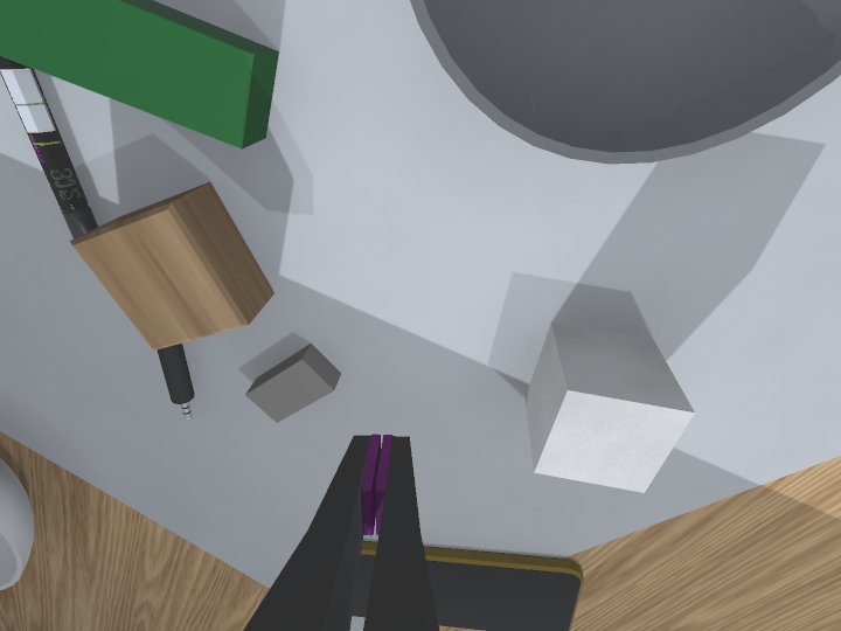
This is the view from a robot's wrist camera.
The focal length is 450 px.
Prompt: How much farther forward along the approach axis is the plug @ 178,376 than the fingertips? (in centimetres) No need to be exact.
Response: The plug @ 178,376: 8 centimetres.

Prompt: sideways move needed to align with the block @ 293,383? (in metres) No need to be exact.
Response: 0.05 metres left, approximately.

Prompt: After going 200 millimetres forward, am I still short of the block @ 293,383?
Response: nope

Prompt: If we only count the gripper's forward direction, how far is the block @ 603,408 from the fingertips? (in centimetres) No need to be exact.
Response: 3 centimetres in the pointing direction.

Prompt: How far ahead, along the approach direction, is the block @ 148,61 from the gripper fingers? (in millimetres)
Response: 48 millimetres from the fingertips.

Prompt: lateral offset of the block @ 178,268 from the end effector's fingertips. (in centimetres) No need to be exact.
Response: Around 7 centimetres left.

